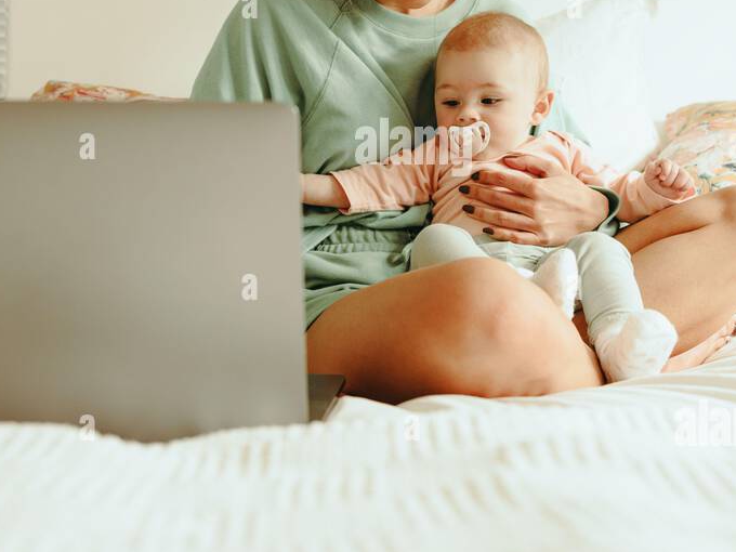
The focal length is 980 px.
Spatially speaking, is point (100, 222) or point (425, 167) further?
point (425, 167)

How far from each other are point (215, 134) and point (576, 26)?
1.31 metres

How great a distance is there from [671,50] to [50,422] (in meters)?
1.79

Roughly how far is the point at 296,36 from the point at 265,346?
68cm

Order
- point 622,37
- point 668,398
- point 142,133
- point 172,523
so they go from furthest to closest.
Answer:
1. point 622,37
2. point 668,398
3. point 142,133
4. point 172,523

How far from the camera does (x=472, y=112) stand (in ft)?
4.09

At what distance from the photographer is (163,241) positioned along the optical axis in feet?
2.37

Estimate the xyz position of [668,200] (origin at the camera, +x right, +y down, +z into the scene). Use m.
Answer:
(0.38, -0.10, 1.22)

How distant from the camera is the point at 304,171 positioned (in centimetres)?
133

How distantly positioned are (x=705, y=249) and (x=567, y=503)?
2.16 feet

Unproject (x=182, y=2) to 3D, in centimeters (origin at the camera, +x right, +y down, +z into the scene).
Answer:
(-39, -57, 203)

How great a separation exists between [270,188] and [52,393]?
23cm

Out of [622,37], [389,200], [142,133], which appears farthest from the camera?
[622,37]

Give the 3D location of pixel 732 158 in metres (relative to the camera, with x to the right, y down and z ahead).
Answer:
(0.60, -0.19, 1.56)

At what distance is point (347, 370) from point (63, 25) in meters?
1.32

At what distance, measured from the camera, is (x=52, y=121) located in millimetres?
708

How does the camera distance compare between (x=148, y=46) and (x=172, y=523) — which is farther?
(x=148, y=46)

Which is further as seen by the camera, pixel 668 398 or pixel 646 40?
pixel 646 40

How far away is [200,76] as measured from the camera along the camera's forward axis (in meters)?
1.33

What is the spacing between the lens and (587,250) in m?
1.08

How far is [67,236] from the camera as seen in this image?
2.36 ft

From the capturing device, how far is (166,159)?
71 cm

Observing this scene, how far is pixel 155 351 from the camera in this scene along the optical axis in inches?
29.3
